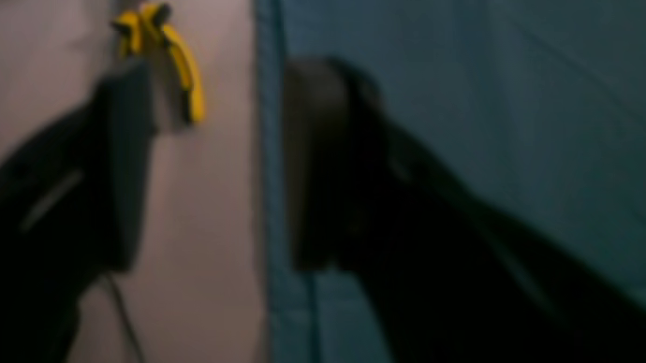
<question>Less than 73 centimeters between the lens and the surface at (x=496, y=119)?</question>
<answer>Yes</answer>
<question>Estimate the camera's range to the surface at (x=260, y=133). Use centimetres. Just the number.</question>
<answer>34.5</answer>
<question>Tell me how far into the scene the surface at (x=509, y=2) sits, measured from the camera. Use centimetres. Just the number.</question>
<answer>37.1</answer>
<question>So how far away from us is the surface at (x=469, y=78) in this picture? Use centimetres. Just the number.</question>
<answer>36.3</answer>
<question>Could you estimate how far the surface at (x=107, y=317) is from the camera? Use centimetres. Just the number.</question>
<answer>32.3</answer>
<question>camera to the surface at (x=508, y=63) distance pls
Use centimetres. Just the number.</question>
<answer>36.6</answer>
